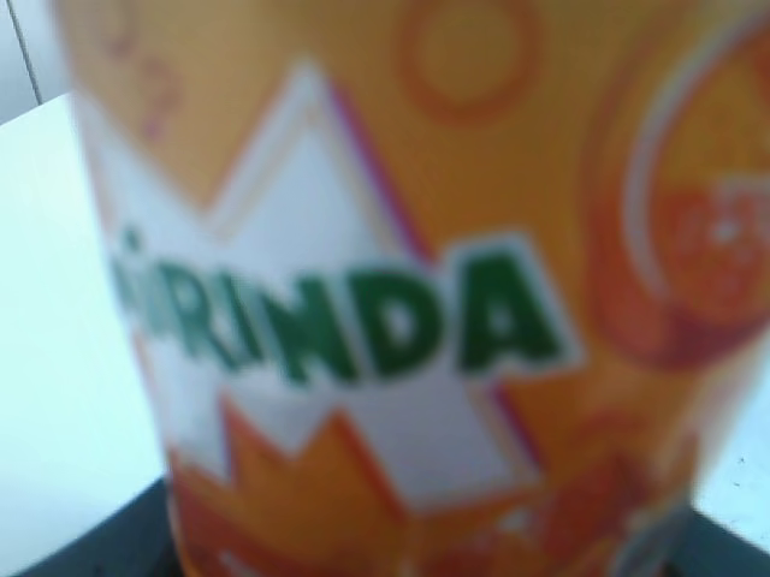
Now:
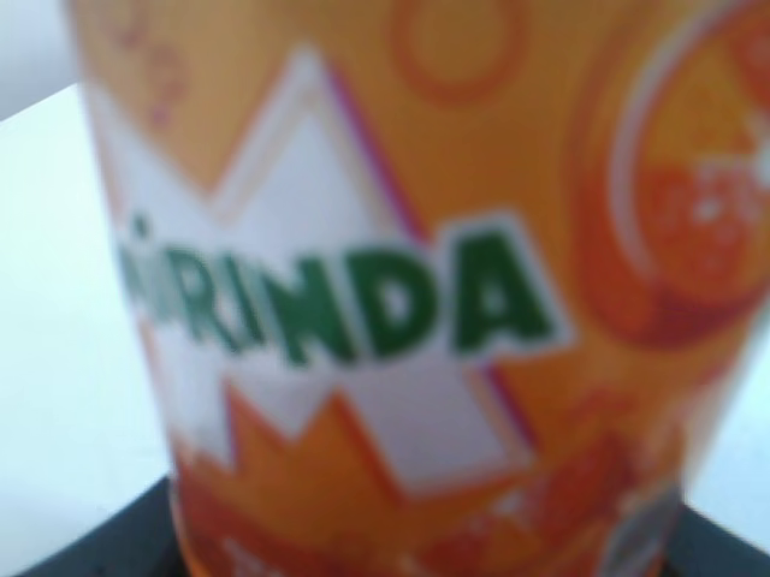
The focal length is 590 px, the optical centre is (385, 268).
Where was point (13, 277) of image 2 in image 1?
[77, 227]
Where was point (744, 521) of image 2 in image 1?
out of view
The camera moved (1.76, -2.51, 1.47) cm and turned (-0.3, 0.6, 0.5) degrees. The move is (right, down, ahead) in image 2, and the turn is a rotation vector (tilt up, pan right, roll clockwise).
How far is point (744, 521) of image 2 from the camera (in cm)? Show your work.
Same point in image 1: out of view, so can't triangulate
Depth ≈ 19.9 cm
